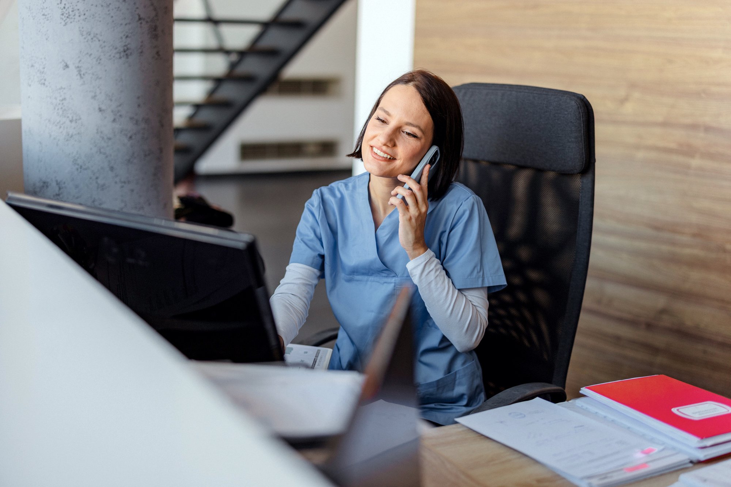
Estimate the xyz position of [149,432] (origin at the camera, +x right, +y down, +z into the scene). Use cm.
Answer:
(-13, 12, 42)

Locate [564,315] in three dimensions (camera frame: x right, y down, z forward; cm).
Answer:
(44, 16, 148)

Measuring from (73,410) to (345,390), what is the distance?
227 millimetres

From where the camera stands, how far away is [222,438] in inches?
15.9

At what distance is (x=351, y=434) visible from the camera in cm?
52

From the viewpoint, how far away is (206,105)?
5484mm

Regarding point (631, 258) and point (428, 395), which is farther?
point (631, 258)

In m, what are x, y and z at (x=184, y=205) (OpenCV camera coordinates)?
(-0.61, -0.13, 2.29)

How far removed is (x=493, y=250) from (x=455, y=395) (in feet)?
1.06

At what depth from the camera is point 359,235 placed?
1503 mm

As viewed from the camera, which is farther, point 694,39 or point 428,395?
point 694,39

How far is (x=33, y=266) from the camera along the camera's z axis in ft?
2.48

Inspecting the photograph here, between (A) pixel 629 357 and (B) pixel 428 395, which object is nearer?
(B) pixel 428 395

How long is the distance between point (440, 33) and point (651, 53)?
90 cm

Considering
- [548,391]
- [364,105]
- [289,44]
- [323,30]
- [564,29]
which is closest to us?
[548,391]

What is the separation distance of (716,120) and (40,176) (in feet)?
5.85

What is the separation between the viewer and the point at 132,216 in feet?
2.66

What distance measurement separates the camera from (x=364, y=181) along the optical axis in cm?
155

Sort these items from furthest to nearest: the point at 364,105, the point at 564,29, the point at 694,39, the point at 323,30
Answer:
1. the point at 323,30
2. the point at 364,105
3. the point at 564,29
4. the point at 694,39

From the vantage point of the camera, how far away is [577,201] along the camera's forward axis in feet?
4.86

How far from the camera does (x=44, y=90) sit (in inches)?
61.8

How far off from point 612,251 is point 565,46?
0.70 meters

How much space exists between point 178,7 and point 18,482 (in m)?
5.10
